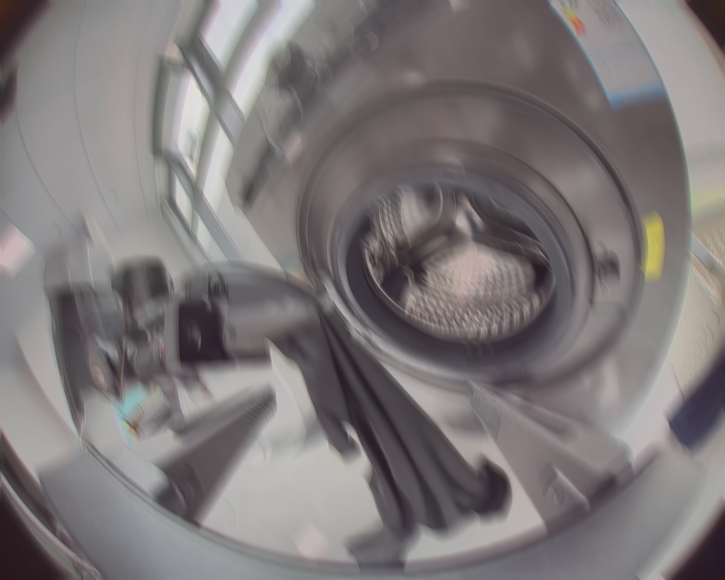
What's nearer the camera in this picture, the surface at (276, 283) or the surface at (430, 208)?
surface at (276, 283)
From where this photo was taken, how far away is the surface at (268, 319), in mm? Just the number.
136
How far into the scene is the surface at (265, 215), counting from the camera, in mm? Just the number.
339
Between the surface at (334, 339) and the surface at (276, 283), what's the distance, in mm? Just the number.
235
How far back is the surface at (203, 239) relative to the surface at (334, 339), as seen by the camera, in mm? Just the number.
2749
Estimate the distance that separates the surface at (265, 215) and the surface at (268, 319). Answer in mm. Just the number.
276
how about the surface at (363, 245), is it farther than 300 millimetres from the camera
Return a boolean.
True
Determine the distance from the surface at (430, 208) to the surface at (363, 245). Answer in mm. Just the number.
232
